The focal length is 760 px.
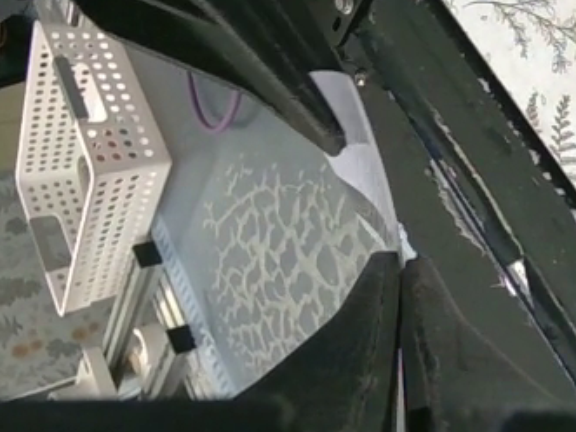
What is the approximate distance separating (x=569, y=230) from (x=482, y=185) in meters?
0.063

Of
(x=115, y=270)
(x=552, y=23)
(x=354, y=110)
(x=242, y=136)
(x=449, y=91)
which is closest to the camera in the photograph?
(x=354, y=110)

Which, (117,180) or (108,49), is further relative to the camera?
(108,49)

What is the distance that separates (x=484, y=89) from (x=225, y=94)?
30.9 cm

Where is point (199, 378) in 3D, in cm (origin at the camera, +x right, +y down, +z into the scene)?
(-0.9, 1.8, 8.6)

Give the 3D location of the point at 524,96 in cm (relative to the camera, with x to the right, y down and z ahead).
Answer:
(12.1, -6.1, 37.1)

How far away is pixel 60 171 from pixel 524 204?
76.4cm

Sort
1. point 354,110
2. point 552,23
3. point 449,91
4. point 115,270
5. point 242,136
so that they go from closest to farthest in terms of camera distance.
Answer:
point 354,110, point 552,23, point 449,91, point 242,136, point 115,270

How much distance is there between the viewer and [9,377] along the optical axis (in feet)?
7.098

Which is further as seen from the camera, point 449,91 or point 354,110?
point 449,91

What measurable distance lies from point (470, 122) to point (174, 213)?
459 mm

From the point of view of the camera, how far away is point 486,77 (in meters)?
0.391

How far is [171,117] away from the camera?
76.8 cm

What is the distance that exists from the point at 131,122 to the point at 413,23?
428mm

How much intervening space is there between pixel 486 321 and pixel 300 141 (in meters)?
0.212

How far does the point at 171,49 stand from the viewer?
0.189m

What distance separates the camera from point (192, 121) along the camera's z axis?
2.399 feet

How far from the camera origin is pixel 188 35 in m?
0.187

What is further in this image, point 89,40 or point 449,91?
point 89,40

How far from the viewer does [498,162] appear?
1.300 ft

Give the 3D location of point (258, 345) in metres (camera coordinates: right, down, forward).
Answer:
(-0.004, 0.018, 0.111)

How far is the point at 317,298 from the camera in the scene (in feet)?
1.925

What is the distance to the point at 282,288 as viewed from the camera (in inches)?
5.12
